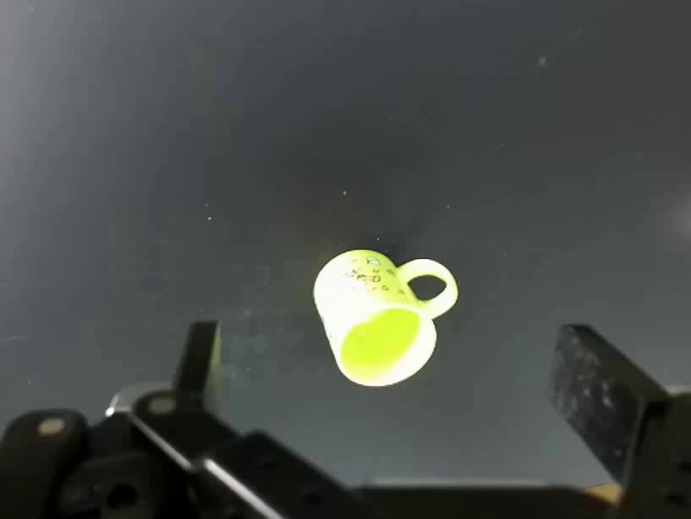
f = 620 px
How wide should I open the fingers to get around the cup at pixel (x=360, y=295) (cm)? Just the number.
10.5
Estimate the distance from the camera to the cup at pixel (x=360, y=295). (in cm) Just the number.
52.0
